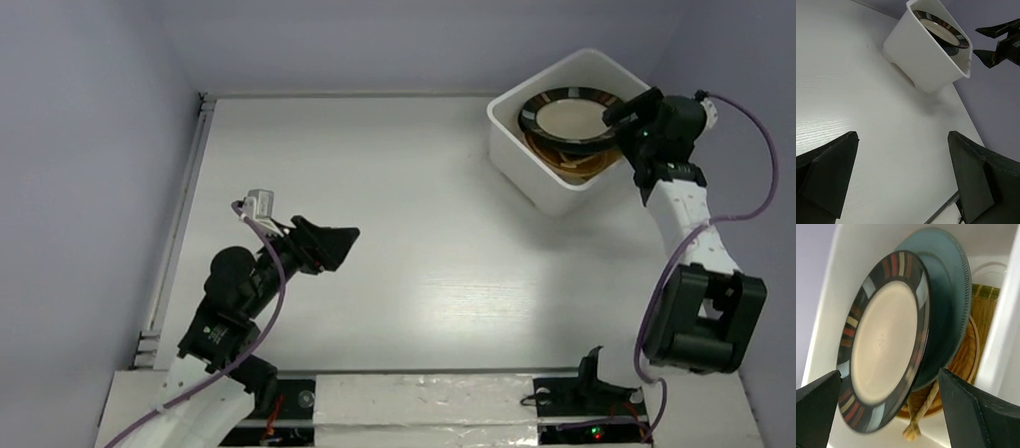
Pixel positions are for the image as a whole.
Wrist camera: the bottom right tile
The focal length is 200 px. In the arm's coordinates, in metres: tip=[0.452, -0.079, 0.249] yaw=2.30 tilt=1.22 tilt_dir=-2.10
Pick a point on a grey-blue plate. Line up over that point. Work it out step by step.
Grey-blue plate: at (949, 301)
Spot straight below the gripper: (915, 377)
Gap right in the image ≈ 0.017 m
Gap up in the image ≈ 0.080 m
Image right, in the arm's axes = (cos(yaw), sin(yaw)) = (cos(2.30), sin(2.30)) = (-0.666, 0.746)
Image up, in the arm's axes = (-sin(yaw), cos(yaw)) = (-0.746, -0.666)
Move = gap right × image right + gap up × image up = 0.017 × (-0.666, 0.746) + 0.080 × (-0.746, -0.666) = (-0.071, -0.041) m
New position = tip + move = (0.452, -0.079) + (-0.071, -0.041) = (0.381, -0.120) m
Distance to move = √((-0.071)² + (-0.041)²) = 0.082 m
Lined up to begin with (within 0.02 m)? 0.082 ≥ 0.02, so no
